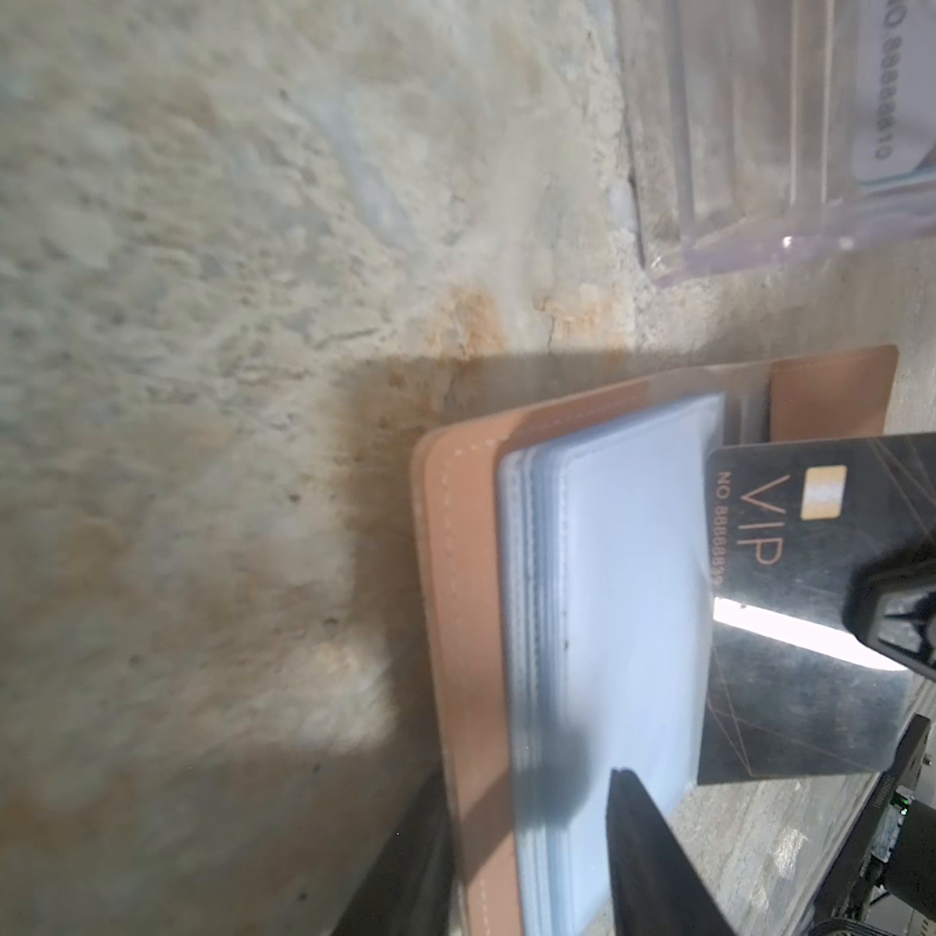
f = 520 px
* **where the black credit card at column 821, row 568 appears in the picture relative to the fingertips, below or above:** Above.
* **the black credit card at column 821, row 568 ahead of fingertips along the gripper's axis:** 1.4 in.
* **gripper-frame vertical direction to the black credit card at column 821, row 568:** Up.
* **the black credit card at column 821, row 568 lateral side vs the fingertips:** Right.
